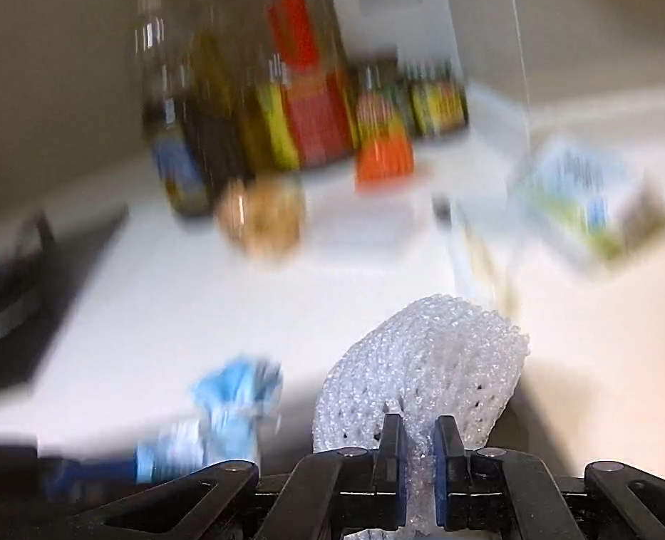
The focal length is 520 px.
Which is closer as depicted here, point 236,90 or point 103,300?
point 103,300

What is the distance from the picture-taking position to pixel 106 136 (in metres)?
0.812

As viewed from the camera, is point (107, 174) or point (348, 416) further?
point (107, 174)

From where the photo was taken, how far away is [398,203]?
1.697 feet

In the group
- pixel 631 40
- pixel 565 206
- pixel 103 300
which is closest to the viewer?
pixel 565 206

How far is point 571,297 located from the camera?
12.54 inches

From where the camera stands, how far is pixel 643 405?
227 mm

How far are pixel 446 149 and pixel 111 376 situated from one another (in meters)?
0.444

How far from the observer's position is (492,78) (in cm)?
54.9

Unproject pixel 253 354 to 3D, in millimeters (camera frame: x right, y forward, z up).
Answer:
(-56, 366, -58)

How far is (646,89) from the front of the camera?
1.519 feet

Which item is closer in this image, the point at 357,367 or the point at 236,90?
the point at 357,367

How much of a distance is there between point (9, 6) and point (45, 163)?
289mm

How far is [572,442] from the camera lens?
0.225 m

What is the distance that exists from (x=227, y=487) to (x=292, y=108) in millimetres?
568

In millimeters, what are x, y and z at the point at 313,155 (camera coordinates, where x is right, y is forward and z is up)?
(-25, 634, 137)

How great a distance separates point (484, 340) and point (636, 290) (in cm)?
19.7

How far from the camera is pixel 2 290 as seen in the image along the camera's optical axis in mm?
574

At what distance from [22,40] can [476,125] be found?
0.740 metres

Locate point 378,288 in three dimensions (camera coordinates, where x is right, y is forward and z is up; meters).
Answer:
(0.034, 0.394, -0.014)

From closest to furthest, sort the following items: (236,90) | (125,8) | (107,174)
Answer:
1. (236,90)
2. (125,8)
3. (107,174)

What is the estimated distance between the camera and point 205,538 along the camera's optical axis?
6.8 cm

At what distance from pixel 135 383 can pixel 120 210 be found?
0.484 m
